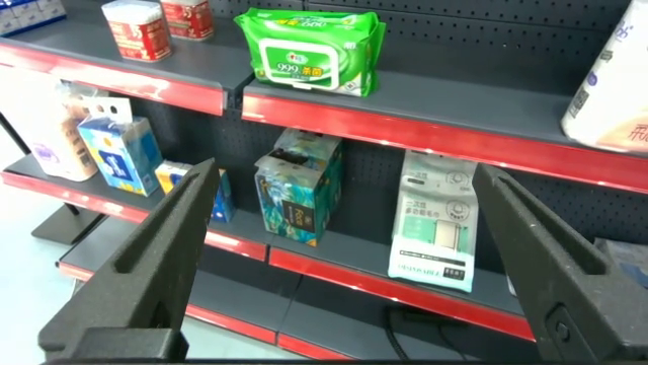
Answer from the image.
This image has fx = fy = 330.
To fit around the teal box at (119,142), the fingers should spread sixteen centimetres.
